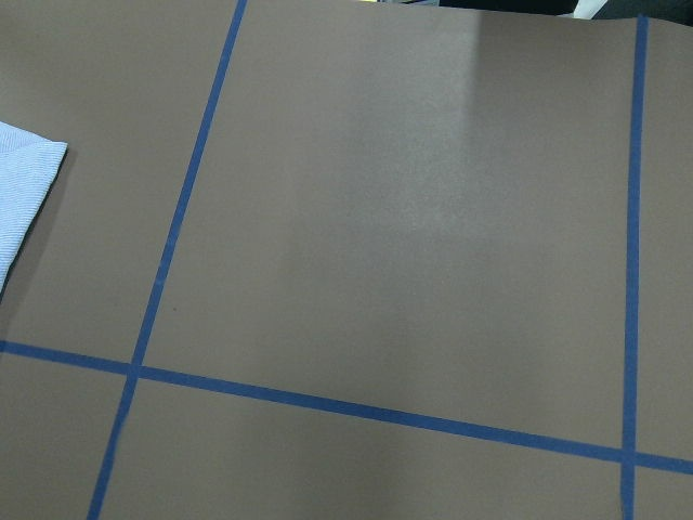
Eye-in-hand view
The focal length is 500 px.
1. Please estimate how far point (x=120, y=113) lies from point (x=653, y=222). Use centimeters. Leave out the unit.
50.7
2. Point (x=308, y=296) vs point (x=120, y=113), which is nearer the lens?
point (x=308, y=296)
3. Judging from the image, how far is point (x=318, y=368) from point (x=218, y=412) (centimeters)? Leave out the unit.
8.9
